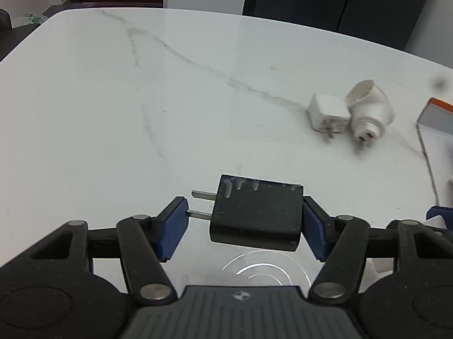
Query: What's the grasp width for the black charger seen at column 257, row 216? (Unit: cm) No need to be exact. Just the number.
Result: 4
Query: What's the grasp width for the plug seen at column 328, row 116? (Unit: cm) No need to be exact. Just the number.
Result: 5
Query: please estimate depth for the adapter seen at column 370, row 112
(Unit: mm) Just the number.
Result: 307
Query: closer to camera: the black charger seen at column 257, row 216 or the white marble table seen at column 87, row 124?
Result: black charger
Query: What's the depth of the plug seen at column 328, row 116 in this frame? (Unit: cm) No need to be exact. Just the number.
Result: 31
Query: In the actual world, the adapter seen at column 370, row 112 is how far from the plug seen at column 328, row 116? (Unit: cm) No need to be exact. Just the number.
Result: 5
